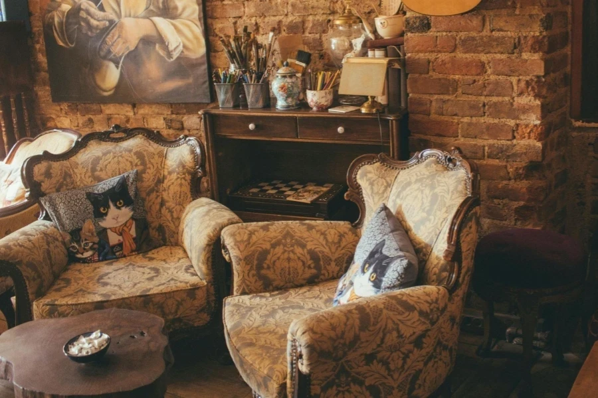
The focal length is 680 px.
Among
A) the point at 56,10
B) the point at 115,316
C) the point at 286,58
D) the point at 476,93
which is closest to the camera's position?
the point at 115,316

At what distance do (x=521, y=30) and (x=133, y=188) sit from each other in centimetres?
174

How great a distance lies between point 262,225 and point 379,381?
0.82 m

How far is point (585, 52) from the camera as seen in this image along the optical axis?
2898mm

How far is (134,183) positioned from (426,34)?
1.41m

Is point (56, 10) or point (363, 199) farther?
point (56, 10)

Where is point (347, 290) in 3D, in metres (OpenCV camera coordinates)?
(0.16, 0.30, 2.27)

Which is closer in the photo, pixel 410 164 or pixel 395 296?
pixel 395 296

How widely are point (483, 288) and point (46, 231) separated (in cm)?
177

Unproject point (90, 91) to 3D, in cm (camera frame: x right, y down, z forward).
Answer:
(-123, -63, 402)

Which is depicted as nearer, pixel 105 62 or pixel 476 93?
pixel 476 93

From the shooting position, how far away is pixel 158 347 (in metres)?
2.16

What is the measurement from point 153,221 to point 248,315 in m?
0.97

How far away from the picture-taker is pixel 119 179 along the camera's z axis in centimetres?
301

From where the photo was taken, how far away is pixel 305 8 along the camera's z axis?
3.39 m

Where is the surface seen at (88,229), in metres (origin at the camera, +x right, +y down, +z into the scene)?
(-0.90, 0.13, 2.93)

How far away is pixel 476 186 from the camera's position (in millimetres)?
2281

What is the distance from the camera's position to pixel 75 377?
2014 mm

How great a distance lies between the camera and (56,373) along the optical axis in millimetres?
2027

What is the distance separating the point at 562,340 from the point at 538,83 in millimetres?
1006

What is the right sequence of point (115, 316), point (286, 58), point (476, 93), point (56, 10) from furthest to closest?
point (56, 10) > point (286, 58) > point (476, 93) > point (115, 316)

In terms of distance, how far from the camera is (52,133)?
12.1 ft

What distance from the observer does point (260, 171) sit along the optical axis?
3730 mm
